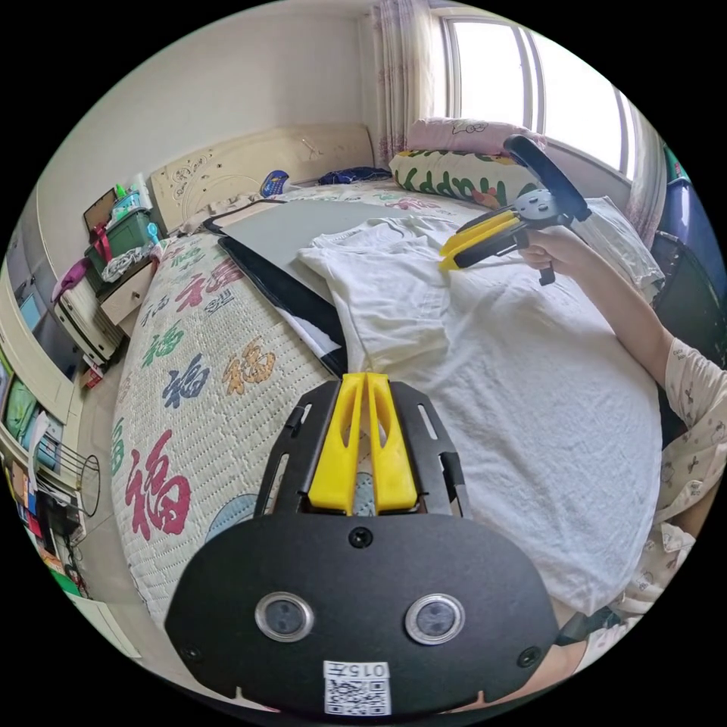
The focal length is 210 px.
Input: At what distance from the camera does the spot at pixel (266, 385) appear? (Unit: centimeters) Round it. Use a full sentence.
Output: From where the picture was taken, the spot at pixel (266, 385) is about 21 cm away.
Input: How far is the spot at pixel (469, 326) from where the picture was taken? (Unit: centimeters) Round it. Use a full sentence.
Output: From the viewpoint of this photo, the spot at pixel (469, 326) is 23 cm away.
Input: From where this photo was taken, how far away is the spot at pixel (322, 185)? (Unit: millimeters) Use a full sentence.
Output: From the lens, the spot at pixel (322, 185) is about 1320 mm away.
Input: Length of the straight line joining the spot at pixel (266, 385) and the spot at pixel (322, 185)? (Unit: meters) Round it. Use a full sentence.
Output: Measured in 3D, the distance from the spot at pixel (266, 385) to the spot at pixel (322, 185) is 1.90 m.
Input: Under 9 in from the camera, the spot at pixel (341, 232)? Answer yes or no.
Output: No
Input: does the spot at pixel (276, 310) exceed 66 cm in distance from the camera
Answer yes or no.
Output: No
